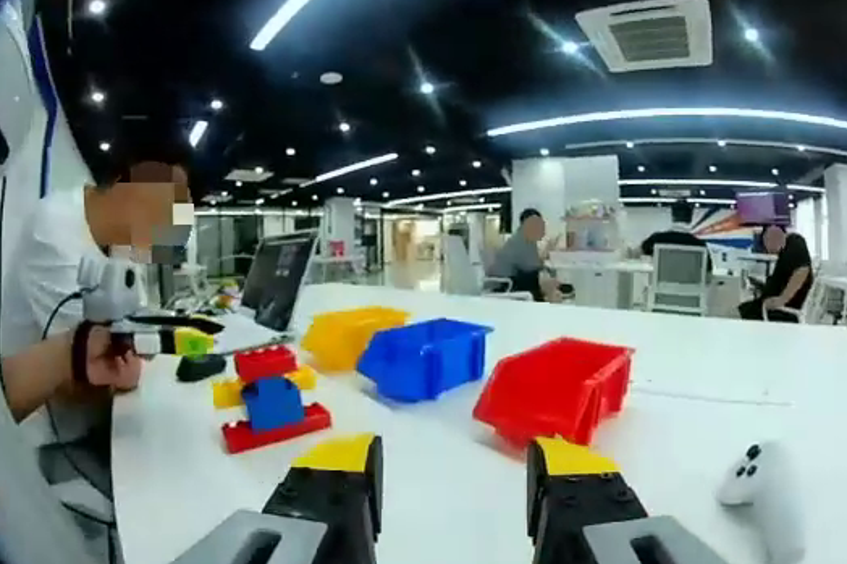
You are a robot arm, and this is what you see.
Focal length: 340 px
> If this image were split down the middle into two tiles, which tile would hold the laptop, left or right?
left
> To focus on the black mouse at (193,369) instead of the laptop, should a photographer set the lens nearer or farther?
nearer
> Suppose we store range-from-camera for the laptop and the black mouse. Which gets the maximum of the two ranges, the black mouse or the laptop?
the laptop
